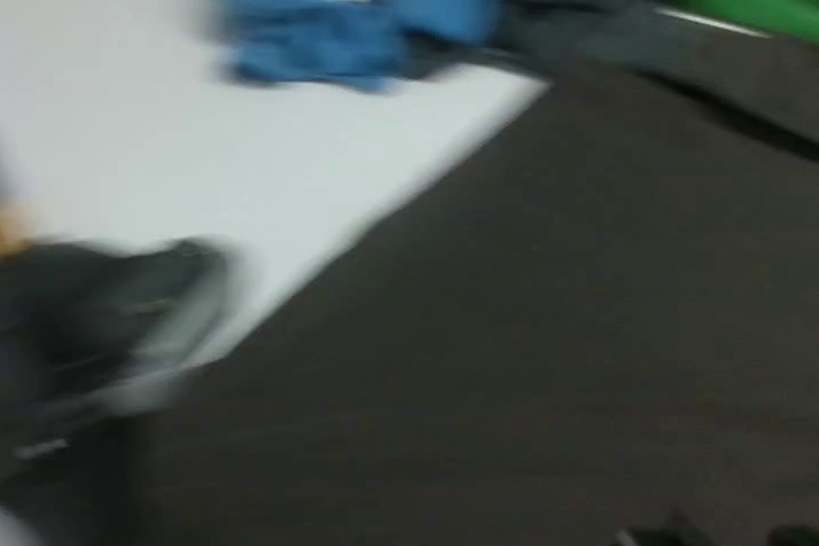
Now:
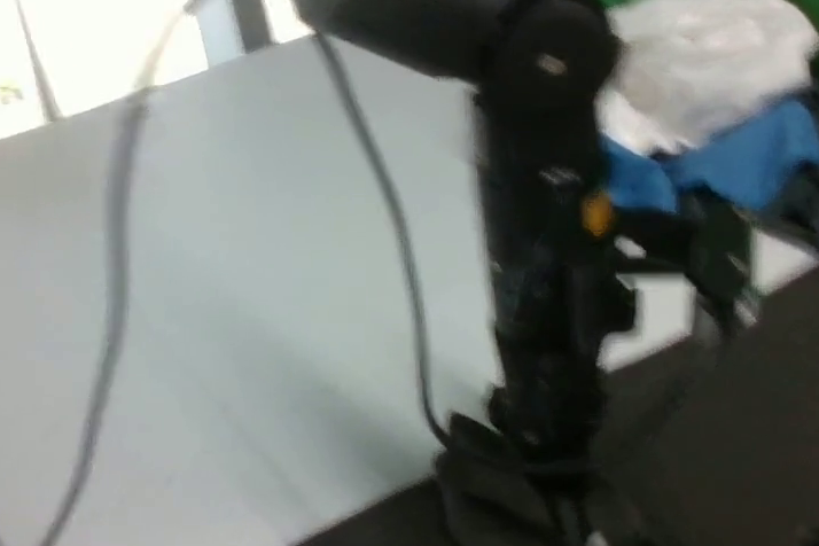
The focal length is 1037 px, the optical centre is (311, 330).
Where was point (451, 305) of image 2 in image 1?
[196, 187]
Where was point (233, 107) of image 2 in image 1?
out of view
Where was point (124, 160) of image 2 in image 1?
out of view
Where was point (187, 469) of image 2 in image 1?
out of view
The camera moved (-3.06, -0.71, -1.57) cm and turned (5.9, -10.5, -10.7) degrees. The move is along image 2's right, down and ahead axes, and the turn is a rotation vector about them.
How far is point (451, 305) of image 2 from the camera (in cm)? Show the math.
Same point in image 1: (196, 187)
Lens distortion: small
With the camera's turn undone = (196, 187) rotated by (-5.9, 10.5, 10.7) degrees = (404, 294)
Shift in x = 404 - 451 = -47 px
Pixels from centre = 404 - 311 = 93 px
Depth = (focal length * move right - pixels from centre * move ahead) / shift = (1037 * (-3.06) - 93 * (-1.57)) / (-47) = (-3173.22 - (-146.01)) / (-47) = -3027.21 / (-47) = 64.4 cm
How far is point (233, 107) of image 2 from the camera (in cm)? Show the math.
Same point in image 1: out of view, so can't triangulate
Estimated depth ≈ 89.2 cm
